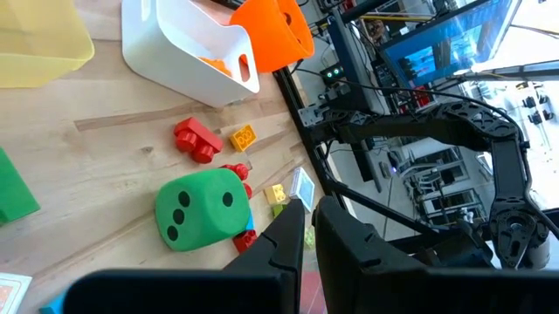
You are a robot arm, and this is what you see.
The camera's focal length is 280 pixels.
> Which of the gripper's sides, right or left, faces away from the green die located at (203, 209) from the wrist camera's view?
Right
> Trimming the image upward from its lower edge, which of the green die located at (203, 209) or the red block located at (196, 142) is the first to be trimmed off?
The green die
